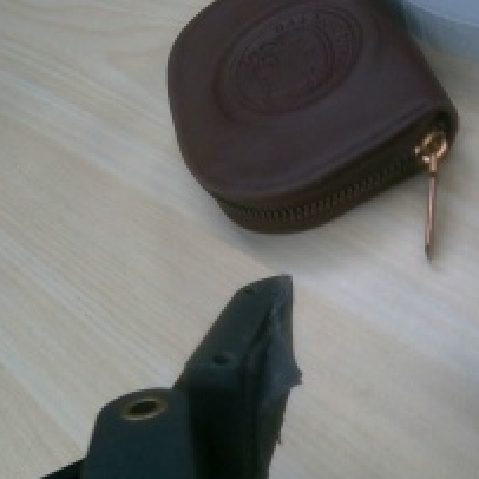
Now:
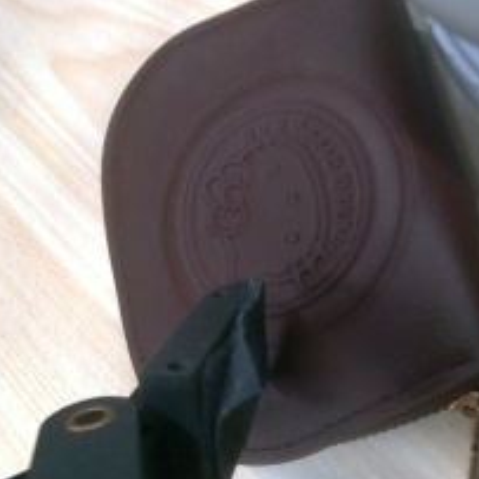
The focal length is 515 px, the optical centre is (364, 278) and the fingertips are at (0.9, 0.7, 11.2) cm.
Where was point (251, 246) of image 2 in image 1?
[279, 79]
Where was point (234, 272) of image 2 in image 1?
[268, 95]
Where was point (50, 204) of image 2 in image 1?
[96, 136]
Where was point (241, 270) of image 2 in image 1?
[273, 92]
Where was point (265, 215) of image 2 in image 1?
[290, 63]
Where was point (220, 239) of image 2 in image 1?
[257, 80]
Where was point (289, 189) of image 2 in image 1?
[306, 48]
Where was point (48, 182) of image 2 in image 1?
[96, 125]
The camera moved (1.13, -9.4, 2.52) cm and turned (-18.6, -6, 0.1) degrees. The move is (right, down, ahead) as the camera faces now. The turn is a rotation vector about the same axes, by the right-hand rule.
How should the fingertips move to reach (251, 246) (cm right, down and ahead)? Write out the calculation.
Same point in image 1: (279, 79)
Lens distortion: small
Corrected for the turn = (279, 79) rotated by (18.6, 6, -0.1) degrees = (322, -145)
Parallax in y = -145 - 246 = -391 px
Pixels from centre = -145 - 278 = -423 px
Depth = (focal length * move down - pixels from centre * move ahead) / parallax = (515 * (-9.4) - (-423) * 2.52) / (-391) = (-4841 - (-1065.96)) / (-391) = -3775.04 / (-391) = 9.7 cm
Right of the camera = (x - centre x) * depth / focal length = (251 - 364) * 9.7 / 515 = -2.1 cm
Down from the camera = (y - centre y) * depth / focal length = (246 - 278) * 9.7 / 515 = -0.6 cm
From the fingertips = (right, down, depth) - fingertips = (-2.1, -0.6, 9.7) - (0.9, 0.7, 11.2) = (-3.0, -1.3, -1.5) cm
Between the fingers? maybe
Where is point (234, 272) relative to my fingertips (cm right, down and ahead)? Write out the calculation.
Same point in image 1: (268, 95)
Lens distortion: small
Corrected for the turn = (268, 95) rotated by (18.6, 6, -0.1) degrees = (310, -121)
Parallax in y = -121 - 272 = -393 px
Pixels from centre = -121 - 278 = -399 px
Depth = (focal length * move down - pixels from centre * move ahead) / parallax = (515 * (-9.4) - (-399) * 2.52) / (-393) = (-4841 - (-1005.48)) / (-393) = -3835.52 / (-393) = 9.8 cm
Right of the camera = (x - centre x) * depth / focal length = (234 - 364) * 9.8 / 515 = -2.5 cm
Down from the camera = (y - centre y) * depth / focal length = (272 - 278) * 9.8 / 515 = -0.1 cm
From the fingertips = (right, down, depth) - fingertips = (-2.5, -0.1, 9.8) - (0.9, 0.7, 11.2) = (-3.4, -0.8, -1.4) cm
Between the fingers? maybe
